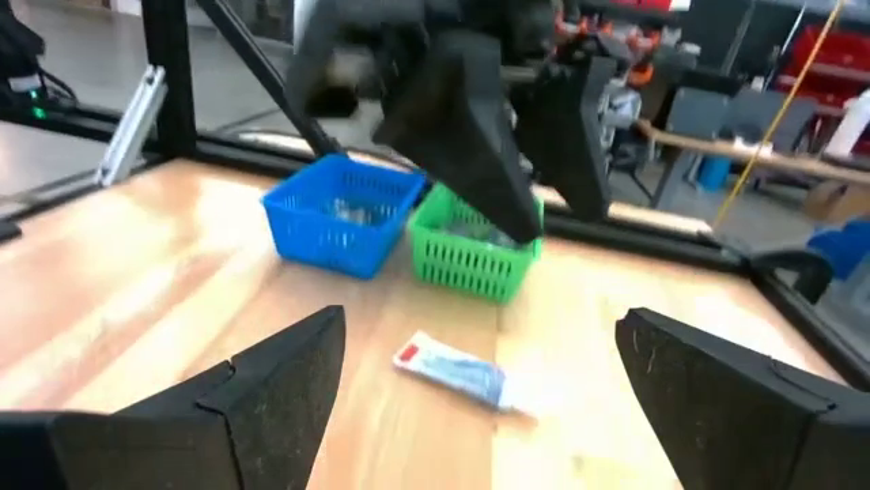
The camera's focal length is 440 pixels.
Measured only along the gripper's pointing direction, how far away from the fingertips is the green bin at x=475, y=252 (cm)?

24.9

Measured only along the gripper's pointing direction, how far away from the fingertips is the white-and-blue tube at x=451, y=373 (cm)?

15.0

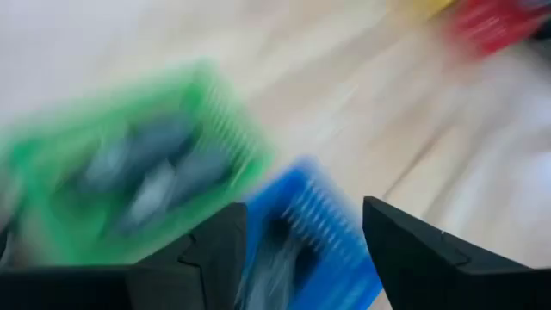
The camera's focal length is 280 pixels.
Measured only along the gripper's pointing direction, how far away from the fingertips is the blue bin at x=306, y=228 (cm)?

9.3

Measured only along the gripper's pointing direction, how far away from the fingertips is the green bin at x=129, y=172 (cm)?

11.4

